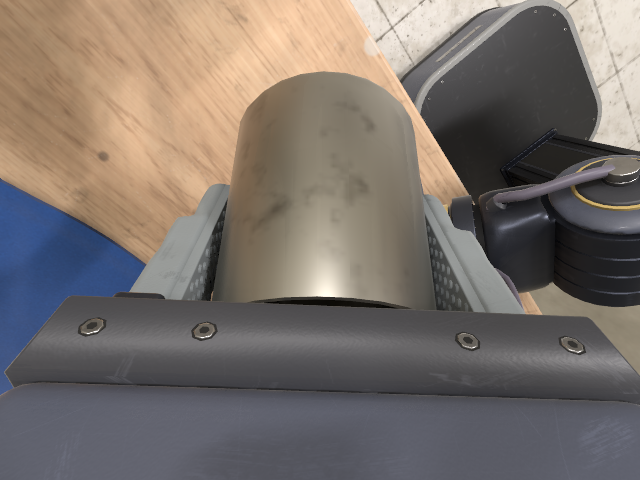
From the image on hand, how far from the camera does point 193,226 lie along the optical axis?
125 mm

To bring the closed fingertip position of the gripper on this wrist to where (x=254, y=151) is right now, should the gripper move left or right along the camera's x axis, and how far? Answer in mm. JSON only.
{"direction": "left", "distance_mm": 24}

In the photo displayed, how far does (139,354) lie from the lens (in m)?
0.065

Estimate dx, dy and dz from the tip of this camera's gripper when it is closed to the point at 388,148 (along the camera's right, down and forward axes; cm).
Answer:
(2.1, -1.7, -4.0)

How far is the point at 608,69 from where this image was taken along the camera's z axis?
1267mm

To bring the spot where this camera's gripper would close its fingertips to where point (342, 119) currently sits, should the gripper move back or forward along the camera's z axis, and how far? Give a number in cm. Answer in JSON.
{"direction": "back", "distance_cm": 4.2}

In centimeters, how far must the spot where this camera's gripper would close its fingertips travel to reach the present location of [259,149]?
4.8

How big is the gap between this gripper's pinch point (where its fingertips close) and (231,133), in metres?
0.183

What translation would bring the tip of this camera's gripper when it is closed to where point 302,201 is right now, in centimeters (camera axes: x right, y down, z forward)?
(-0.7, 0.2, -5.6)

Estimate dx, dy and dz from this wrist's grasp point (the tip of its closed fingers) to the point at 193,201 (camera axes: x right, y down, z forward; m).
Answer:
(-0.113, -0.021, 0.167)

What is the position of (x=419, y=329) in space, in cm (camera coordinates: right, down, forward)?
(2.0, 1.8, 7.4)

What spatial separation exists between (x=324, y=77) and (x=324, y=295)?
79mm

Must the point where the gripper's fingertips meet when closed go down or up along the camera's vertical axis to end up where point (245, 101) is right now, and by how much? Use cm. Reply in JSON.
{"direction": "up", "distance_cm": 9.9}

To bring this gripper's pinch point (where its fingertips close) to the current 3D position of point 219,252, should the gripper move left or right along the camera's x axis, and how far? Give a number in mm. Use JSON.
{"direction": "left", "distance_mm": 35}

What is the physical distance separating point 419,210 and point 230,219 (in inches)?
2.47

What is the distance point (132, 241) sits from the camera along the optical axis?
0.335 meters

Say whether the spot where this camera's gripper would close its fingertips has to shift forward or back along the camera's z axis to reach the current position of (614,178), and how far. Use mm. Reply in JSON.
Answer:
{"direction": "forward", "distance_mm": 26}

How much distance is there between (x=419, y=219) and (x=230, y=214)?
6.2 cm

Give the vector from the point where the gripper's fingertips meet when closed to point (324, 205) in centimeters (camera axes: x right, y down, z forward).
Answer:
(0.0, 0.3, -5.7)

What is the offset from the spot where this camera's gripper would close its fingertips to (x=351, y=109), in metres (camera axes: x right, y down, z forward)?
(0.009, -0.030, -0.039)
